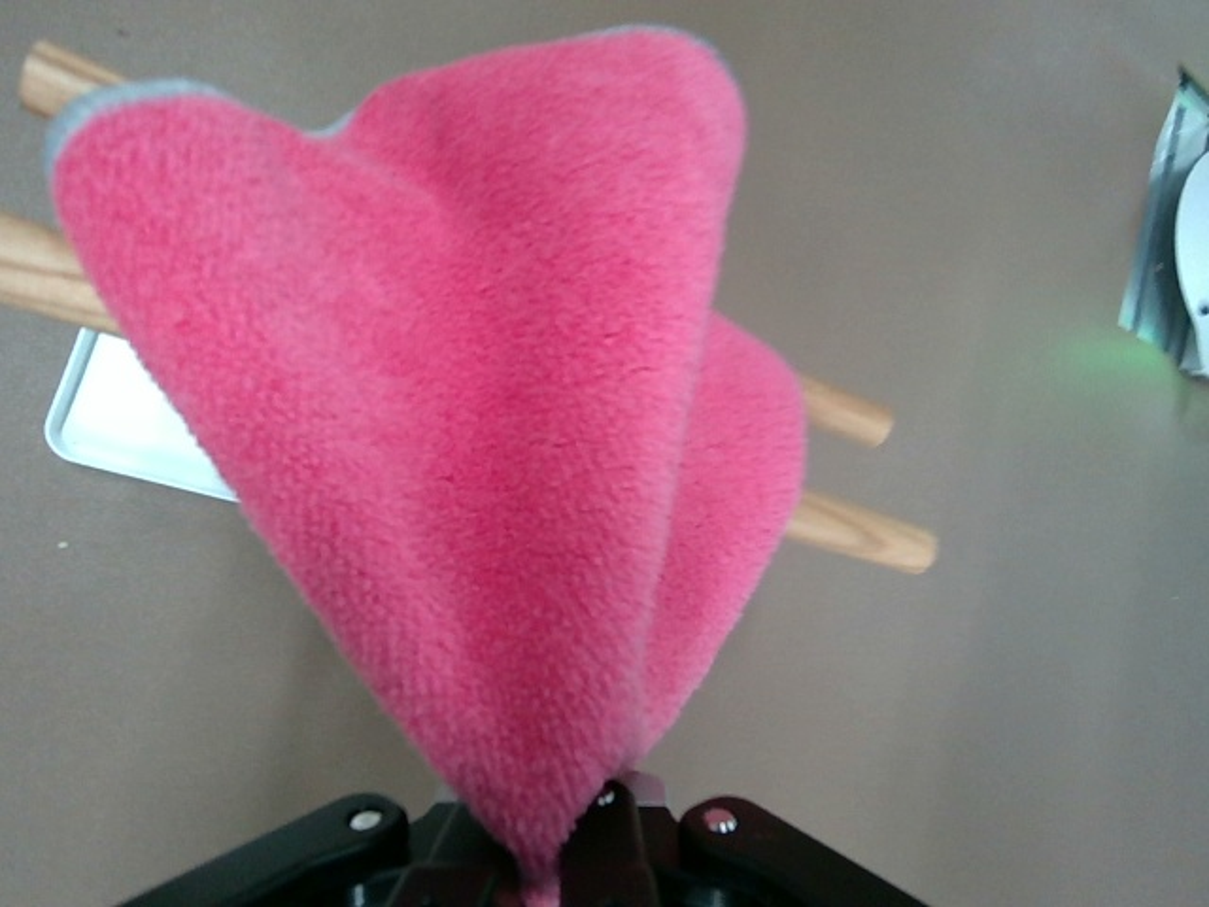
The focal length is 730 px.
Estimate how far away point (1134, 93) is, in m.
0.472
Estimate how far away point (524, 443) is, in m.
0.125
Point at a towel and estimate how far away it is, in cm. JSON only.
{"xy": [425, 322], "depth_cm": 13.0}
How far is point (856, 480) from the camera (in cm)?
36.5
